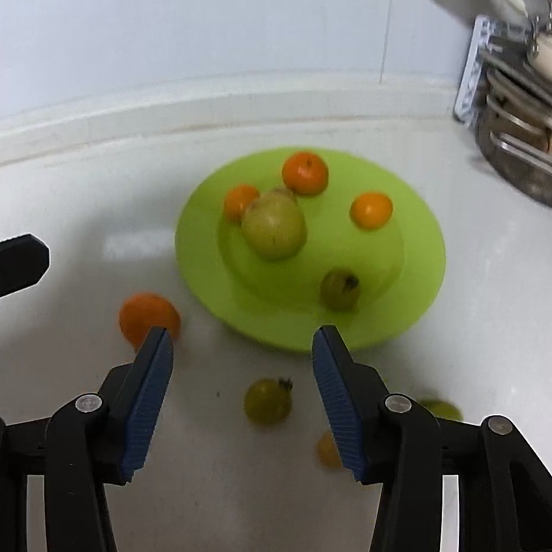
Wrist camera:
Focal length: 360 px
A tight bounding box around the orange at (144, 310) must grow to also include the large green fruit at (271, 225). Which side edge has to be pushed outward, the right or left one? Right.
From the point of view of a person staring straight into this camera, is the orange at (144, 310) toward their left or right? Right.
